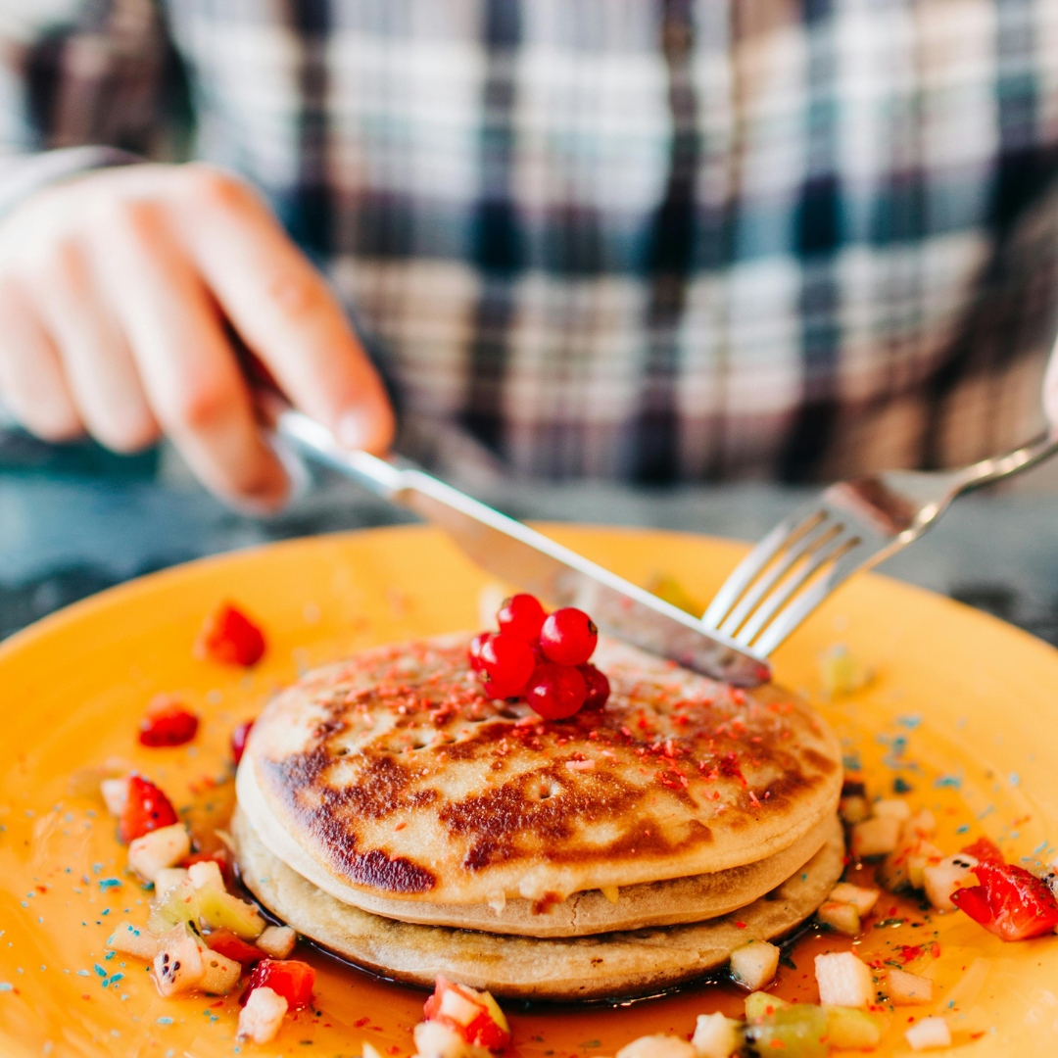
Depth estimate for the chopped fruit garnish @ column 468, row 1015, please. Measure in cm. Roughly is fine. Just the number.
23
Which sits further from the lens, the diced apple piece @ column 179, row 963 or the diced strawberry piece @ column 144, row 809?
diced strawberry piece
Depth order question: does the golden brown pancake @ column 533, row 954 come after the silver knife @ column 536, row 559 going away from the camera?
No.
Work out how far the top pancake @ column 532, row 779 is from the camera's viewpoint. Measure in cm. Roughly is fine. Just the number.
25
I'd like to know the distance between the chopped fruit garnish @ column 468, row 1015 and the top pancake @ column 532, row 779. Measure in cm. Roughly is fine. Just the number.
4
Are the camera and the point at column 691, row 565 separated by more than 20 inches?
No.
